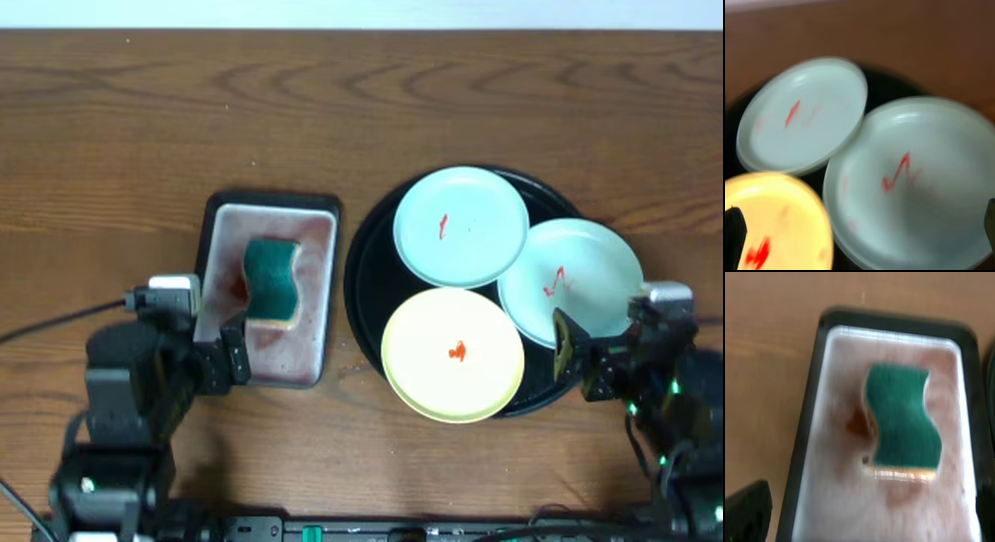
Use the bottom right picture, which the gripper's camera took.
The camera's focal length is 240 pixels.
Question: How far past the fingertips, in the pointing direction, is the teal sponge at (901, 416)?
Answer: 148 mm

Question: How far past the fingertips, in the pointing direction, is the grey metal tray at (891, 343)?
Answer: 248 mm

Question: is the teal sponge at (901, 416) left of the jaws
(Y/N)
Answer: N

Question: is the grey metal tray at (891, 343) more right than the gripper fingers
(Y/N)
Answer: Y

